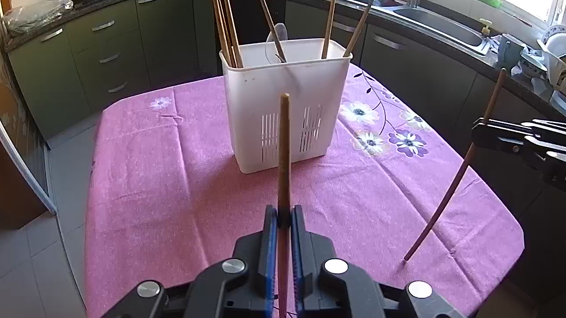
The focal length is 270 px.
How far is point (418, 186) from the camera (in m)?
0.357
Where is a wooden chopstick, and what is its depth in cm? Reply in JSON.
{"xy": [414, 247], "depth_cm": 26.1}
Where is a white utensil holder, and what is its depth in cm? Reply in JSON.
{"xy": [312, 81], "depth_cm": 29.2}
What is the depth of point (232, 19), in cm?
27.4
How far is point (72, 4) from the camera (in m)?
1.105
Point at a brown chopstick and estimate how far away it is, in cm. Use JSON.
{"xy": [354, 40], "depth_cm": 28.8}
